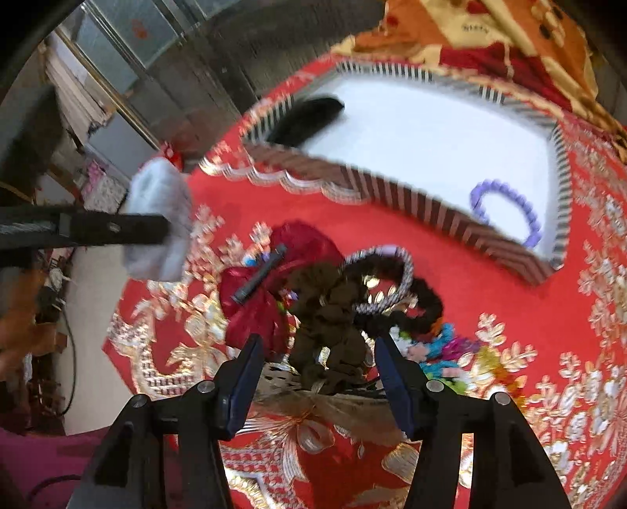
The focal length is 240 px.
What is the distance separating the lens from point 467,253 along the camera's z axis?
6.14 inches

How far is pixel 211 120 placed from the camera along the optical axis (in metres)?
1.176

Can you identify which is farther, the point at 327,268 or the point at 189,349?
the point at 189,349

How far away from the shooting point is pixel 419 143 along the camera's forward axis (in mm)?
203

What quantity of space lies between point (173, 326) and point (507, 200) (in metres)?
0.341

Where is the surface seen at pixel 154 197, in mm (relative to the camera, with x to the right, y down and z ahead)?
(-103, -52, 124)

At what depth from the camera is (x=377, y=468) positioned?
0.121m

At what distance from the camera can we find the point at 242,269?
0.184 m

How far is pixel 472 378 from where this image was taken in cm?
12.5

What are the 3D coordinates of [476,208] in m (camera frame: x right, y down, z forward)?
(0.130, -0.056, 0.158)

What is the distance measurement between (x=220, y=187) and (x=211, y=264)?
0.360ft

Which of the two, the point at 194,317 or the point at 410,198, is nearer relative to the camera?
the point at 410,198

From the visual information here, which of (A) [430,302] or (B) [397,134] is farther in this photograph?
(B) [397,134]

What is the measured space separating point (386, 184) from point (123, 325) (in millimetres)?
348

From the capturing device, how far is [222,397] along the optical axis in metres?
0.070

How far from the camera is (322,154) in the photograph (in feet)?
0.766

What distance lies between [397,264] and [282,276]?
0.264ft
